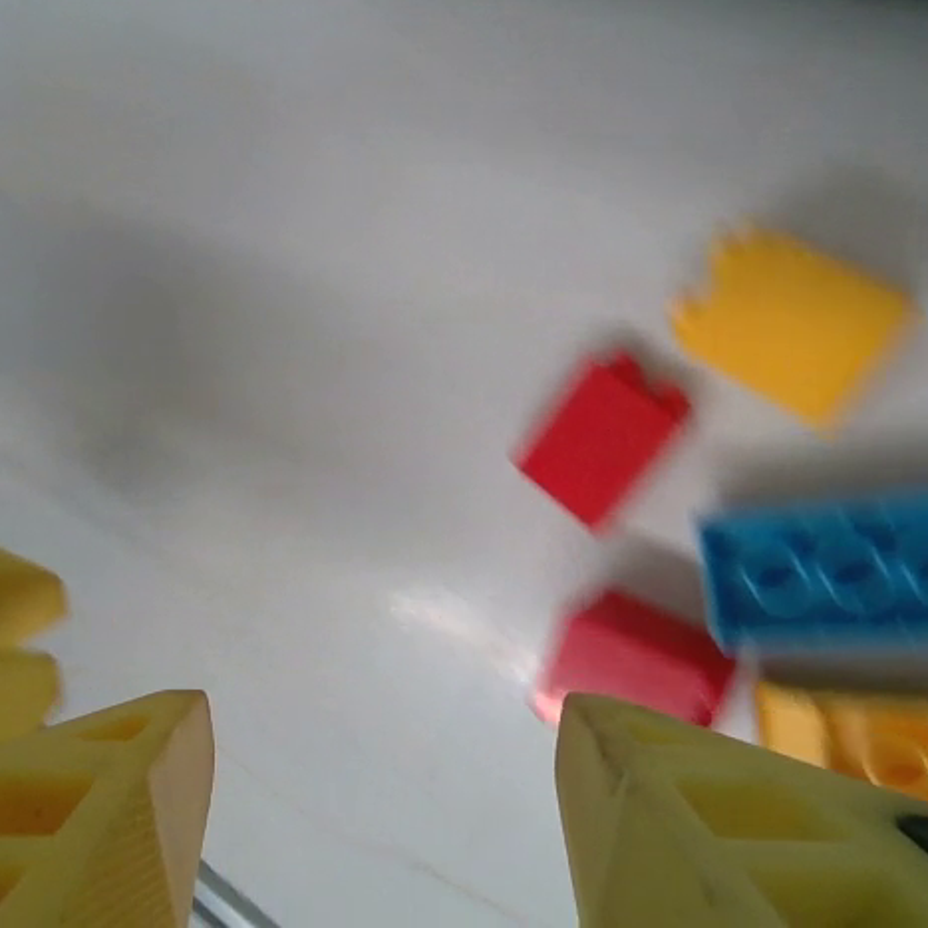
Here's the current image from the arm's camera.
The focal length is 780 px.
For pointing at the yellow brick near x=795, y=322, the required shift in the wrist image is up.
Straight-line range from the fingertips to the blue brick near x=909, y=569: 13.9 cm.
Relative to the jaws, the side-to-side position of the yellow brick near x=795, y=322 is 8.9 cm right.
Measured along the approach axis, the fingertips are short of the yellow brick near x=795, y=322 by 9.5 cm.
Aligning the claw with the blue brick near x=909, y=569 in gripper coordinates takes 11.6 cm right and 2.7 cm down.
